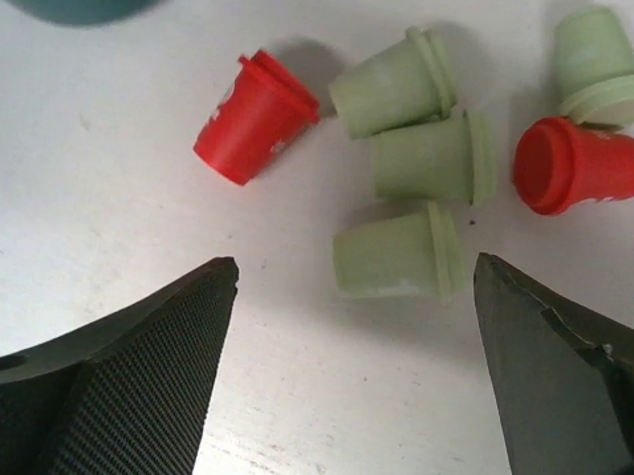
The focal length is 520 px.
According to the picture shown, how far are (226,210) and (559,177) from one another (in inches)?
4.83

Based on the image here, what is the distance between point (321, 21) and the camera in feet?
0.688

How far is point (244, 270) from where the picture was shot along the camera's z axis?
20.2 cm

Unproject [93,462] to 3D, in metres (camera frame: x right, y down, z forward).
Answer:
(-0.032, 0.032, 0.078)

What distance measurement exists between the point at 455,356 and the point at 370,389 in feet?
0.114

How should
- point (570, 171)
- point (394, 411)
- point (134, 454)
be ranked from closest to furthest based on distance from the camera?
point (134, 454) < point (570, 171) < point (394, 411)

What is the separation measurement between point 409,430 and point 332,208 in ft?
0.290

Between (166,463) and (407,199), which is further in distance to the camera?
(407,199)

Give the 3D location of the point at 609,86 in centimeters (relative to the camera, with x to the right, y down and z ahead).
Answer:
(10.3, -5.3, 17.3)

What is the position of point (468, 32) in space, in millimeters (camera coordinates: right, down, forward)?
(63, -85, 208)

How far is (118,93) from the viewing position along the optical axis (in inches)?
8.22

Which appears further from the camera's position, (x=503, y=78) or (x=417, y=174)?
(x=503, y=78)

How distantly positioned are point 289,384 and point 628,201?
152 millimetres

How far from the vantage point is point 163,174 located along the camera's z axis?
0.205 m

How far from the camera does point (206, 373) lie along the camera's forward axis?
130 millimetres

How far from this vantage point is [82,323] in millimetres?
201

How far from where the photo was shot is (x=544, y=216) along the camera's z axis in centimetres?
20.2

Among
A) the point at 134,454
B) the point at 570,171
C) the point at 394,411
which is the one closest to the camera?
the point at 134,454

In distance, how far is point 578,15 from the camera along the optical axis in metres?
0.188

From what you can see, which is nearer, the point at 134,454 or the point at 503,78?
the point at 134,454

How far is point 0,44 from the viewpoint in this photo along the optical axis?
8.30 inches

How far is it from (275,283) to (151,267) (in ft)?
0.154

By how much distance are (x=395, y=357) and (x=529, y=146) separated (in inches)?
3.70
